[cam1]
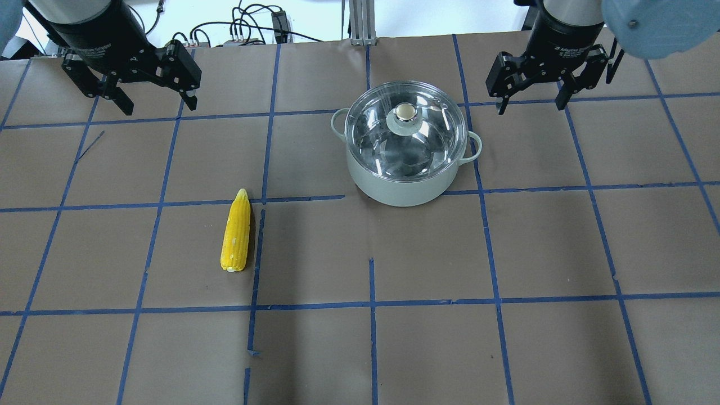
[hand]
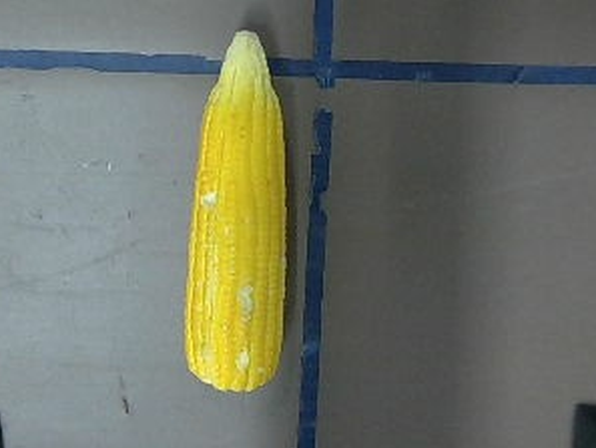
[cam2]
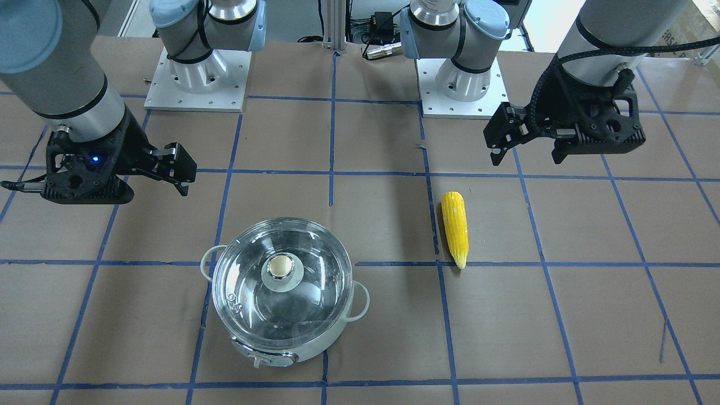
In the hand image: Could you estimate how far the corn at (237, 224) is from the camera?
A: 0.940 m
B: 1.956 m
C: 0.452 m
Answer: C
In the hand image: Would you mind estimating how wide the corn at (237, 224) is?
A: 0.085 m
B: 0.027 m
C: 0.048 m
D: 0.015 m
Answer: C
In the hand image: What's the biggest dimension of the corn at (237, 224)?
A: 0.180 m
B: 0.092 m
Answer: A
